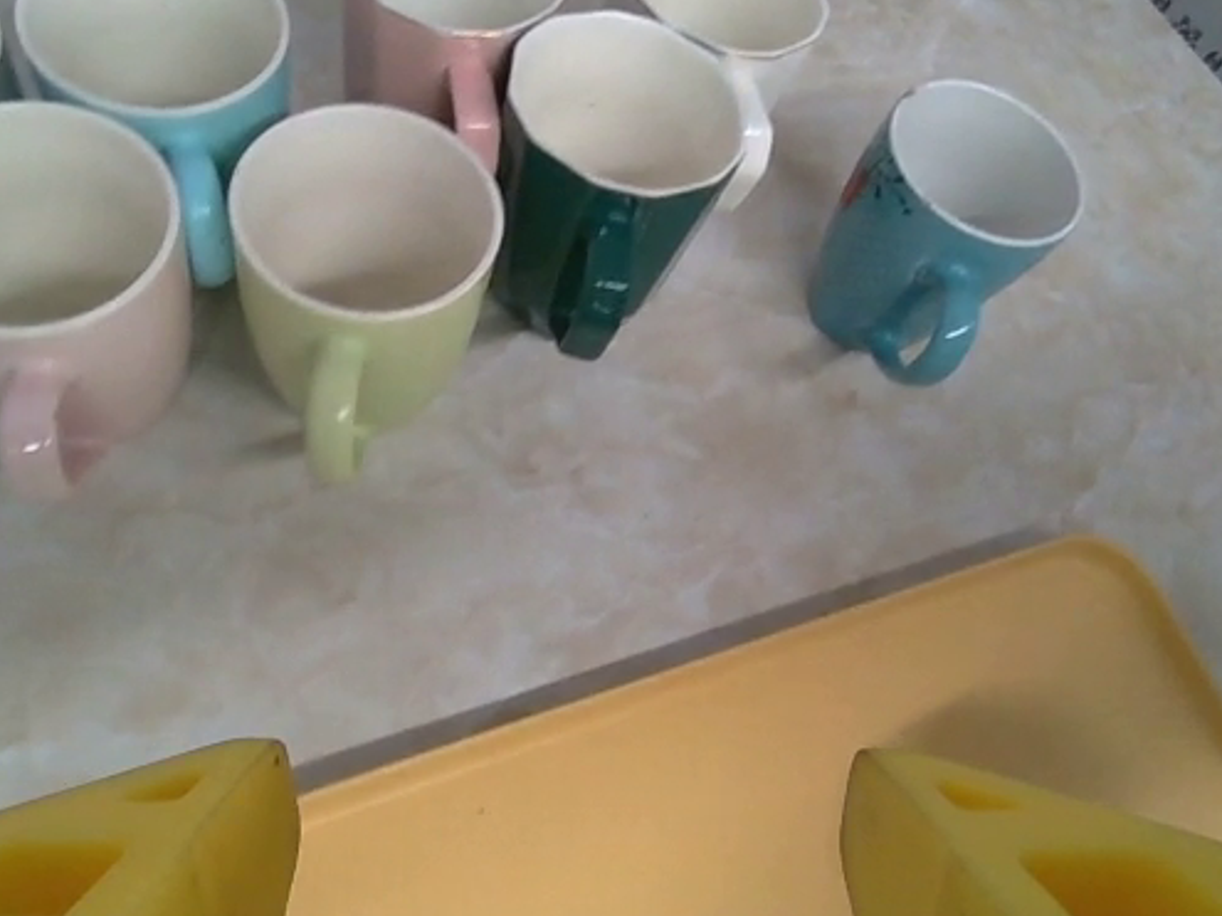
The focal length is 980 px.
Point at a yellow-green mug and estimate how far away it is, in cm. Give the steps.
Location: (364, 233)
Edges: (248, 321), (499, 238)
Size in the image = √((499 - 248)² + (321 - 238)²) = 264 px
Physical size ≈ 8.2 cm
Distance = focal length × physical size / size in the image = 980 × 8.2 / 264 = 30.4 cm
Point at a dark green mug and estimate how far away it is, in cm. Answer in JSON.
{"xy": [618, 134], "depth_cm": 36.4}
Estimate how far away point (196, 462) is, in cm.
35.4
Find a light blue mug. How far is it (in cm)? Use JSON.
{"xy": [161, 35], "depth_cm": 34.1}
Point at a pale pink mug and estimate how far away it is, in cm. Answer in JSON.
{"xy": [25, 245], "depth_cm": 31.1}
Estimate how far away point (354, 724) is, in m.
0.325
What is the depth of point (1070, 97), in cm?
57.0
